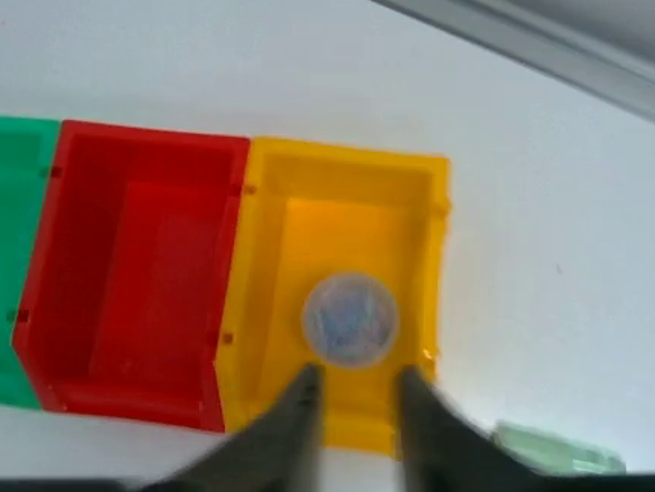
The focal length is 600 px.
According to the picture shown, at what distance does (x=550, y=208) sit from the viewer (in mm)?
411

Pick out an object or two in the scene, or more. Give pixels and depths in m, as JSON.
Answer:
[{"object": "yellow bin", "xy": [345, 219], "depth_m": 0.421}, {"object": "grey roll", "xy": [351, 316], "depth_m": 0.363}]

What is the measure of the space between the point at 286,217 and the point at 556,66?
0.23m

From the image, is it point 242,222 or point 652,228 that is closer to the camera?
point 242,222

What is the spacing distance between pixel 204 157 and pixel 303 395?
0.28 m

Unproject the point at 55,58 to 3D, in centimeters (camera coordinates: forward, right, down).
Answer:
(48.2, -20.9, -14.4)

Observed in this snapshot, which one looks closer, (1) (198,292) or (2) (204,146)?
(2) (204,146)

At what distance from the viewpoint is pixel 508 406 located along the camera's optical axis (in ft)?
1.25

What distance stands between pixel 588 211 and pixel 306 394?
0.35 metres

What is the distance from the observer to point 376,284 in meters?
0.36

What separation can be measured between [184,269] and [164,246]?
0.02 m

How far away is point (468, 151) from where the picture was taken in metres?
0.43

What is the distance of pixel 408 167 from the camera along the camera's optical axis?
13.78 inches

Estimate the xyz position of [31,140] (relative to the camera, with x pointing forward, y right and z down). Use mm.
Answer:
(392, -186, -66)

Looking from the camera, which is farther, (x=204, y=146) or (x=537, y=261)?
(x=537, y=261)

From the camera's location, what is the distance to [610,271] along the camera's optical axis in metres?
0.40

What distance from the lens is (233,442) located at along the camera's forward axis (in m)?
0.09

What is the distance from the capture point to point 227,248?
34.8 centimetres
